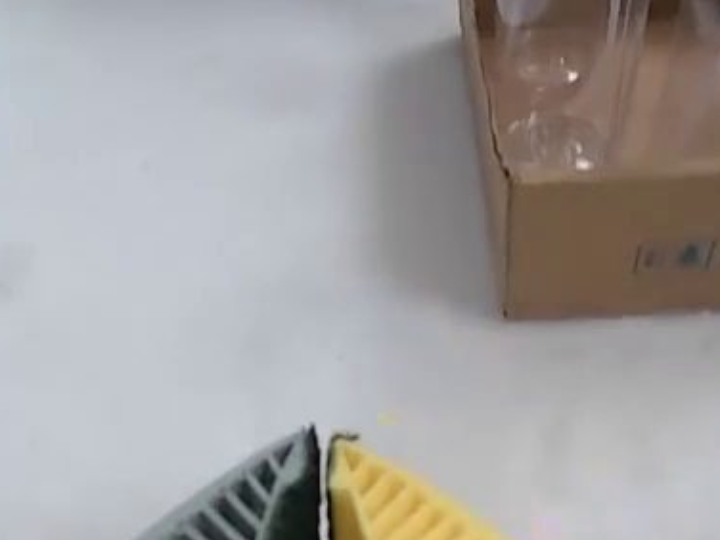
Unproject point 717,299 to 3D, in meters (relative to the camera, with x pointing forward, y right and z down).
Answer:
(0.236, 0.098, 0.008)

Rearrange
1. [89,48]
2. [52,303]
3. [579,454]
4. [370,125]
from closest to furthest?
[579,454] < [52,303] < [370,125] < [89,48]

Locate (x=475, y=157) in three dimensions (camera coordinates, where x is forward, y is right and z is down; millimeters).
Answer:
(303, 41, -39)

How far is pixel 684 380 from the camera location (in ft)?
0.73

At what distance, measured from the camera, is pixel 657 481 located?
20.4 centimetres

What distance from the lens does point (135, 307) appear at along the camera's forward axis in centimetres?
26.4

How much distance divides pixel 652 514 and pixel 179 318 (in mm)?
143

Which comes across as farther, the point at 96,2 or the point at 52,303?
the point at 96,2

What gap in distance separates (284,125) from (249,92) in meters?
0.03

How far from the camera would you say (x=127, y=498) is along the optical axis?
0.706 ft

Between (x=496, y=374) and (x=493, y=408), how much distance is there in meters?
0.01

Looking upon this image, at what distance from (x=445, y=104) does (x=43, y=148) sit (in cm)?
15.2

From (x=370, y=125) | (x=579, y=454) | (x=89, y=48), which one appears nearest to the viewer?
(x=579, y=454)

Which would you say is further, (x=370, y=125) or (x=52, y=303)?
(x=370, y=125)

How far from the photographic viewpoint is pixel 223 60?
36.6cm

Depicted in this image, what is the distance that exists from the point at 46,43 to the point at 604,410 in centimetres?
29.4

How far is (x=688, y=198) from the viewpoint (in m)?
0.20

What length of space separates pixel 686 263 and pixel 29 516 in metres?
0.18

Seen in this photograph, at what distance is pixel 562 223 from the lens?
20.8 centimetres

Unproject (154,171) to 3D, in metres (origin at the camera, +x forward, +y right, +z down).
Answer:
(0.315, -0.074, -0.035)

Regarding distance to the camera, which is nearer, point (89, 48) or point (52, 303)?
point (52, 303)

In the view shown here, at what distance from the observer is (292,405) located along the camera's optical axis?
23.1 centimetres

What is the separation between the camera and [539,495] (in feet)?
0.67
